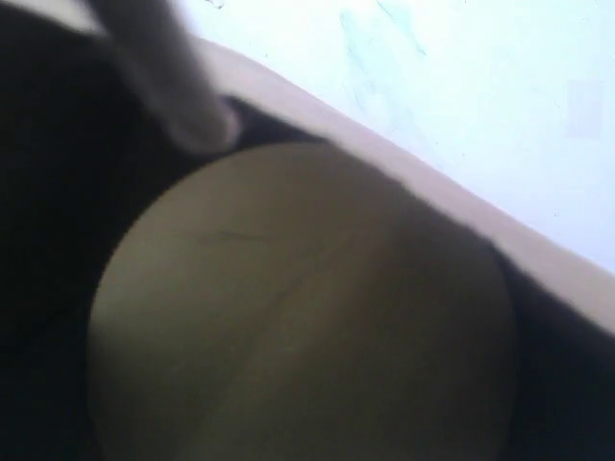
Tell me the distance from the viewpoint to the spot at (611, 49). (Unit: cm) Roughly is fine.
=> Approximately 37 centimeters
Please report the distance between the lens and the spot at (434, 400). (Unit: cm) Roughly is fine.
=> Approximately 8 centimeters
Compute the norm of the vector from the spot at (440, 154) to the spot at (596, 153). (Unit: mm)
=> Approximately 118 millimeters
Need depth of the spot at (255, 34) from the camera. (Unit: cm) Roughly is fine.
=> Approximately 35 centimeters
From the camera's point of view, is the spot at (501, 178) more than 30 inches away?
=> No
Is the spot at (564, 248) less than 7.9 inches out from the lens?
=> No
